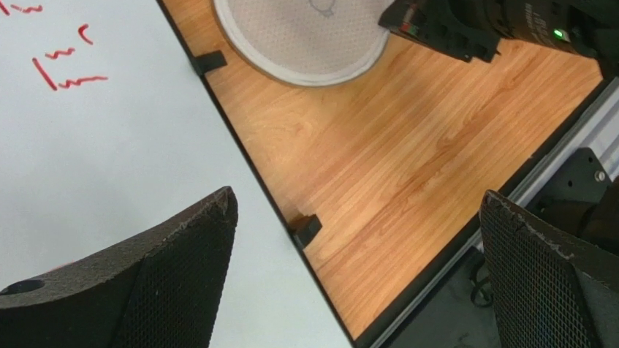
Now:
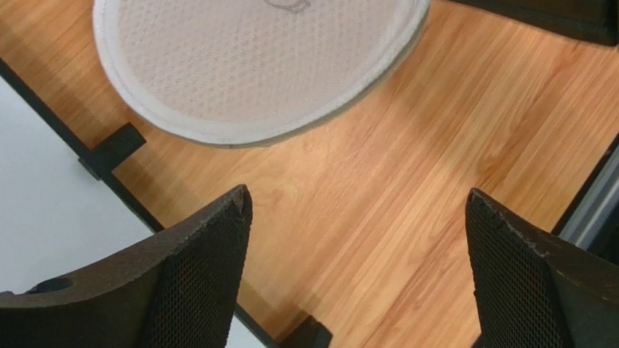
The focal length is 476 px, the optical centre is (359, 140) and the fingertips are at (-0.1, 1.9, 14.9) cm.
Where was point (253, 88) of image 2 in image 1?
[298, 51]
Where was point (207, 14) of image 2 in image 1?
out of view
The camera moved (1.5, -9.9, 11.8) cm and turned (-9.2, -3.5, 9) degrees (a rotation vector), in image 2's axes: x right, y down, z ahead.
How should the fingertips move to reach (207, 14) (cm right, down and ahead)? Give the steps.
Match in image 1: out of view, so can't triangulate
Estimated depth: about 21.5 cm
Right of the camera = (x - centre x) * depth / focal length = (207 - 359) * 21.5 / 476 = -6.9 cm
Down from the camera = (y - centre y) * depth / focal length = (14 - 140) * 21.5 / 476 = -5.7 cm
Offset = (right, down, depth) - fingertips = (-6.9, -5.7, 21.5) - (-0.1, 1.9, 14.9) = (-6.8, -7.6, 6.6) cm
Between the fingers? no
